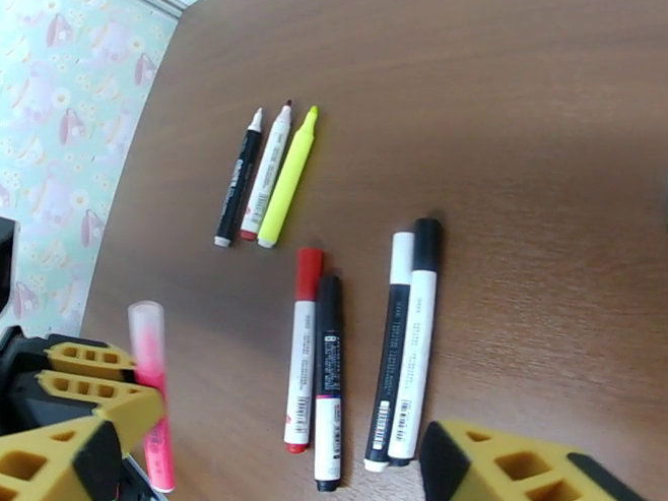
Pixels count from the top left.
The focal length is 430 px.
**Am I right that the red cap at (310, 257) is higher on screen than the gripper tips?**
Yes.

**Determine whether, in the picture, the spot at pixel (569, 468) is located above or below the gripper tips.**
Below.

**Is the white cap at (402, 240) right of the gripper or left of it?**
right

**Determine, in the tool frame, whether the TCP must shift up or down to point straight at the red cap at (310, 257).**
down

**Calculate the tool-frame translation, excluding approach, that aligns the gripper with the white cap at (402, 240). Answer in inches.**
2.8 right, 1.6 down

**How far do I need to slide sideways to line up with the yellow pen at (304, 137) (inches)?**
0.6 right

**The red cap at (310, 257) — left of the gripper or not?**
No.

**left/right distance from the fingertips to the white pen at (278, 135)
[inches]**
0.2 left

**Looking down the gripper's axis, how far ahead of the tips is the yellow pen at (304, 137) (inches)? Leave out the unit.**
11.1

